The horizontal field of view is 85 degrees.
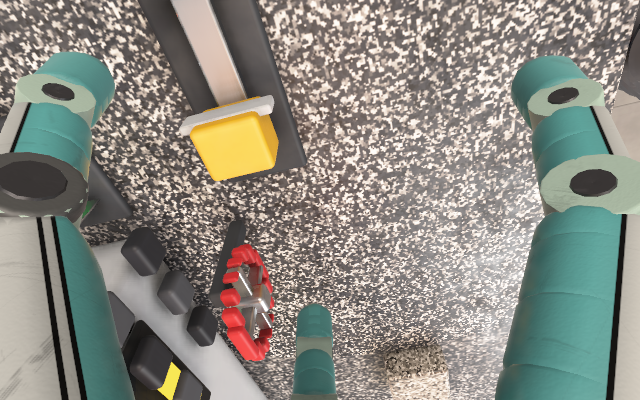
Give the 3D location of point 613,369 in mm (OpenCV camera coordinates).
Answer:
(39, 22, 46)

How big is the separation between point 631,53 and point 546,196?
0.738 metres

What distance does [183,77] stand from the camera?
37.5 centimetres

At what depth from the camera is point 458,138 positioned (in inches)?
17.32

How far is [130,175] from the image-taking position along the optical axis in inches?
18.26

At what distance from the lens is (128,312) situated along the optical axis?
40.6 cm

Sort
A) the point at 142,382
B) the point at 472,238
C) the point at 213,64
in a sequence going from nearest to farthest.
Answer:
the point at 213,64 → the point at 142,382 → the point at 472,238

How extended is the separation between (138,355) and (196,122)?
0.954 ft

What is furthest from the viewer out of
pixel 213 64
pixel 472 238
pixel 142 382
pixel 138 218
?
pixel 472 238

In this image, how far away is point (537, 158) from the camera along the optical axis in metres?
0.086

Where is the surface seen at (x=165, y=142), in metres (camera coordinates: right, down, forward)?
(-0.193, -0.072, 0.436)

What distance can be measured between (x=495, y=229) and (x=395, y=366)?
35.3cm

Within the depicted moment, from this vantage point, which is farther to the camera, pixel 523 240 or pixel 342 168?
pixel 523 240

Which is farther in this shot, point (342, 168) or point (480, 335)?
point (480, 335)

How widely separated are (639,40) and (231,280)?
72.7 centimetres

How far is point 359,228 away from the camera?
0.527 m

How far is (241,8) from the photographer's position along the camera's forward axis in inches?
13.28

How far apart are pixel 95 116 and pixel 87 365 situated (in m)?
0.074

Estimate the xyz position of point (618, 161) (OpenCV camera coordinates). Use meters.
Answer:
(0.058, -0.007, 0.067)

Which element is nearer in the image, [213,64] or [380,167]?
[213,64]

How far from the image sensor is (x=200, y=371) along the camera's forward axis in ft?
1.897

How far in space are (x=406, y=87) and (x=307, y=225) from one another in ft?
0.780

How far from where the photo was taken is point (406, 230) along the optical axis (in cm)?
53.1
